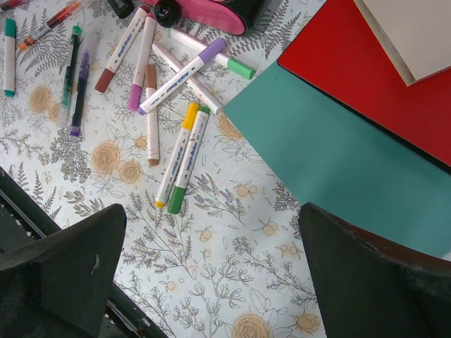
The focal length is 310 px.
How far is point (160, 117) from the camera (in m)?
0.361
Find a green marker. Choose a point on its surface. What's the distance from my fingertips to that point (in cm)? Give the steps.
Where the fingertips would meet: at (211, 210), depth ≈ 14.9 cm
Green marker: at (178, 193), depth ≈ 33.2 cm
Ahead = object depth - fingertip depth = 33.2 - 14.9 = 18.3 cm
Right of the fingertips ≈ -3.7 cm
Down from the fingertips ≈ 0.4 cm
Distance = √(ahead² + right² + down²) = √(18.3² + (-3.7)² + 0.4²) = 18.7 cm
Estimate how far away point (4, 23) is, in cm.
47.0
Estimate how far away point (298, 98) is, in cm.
30.8
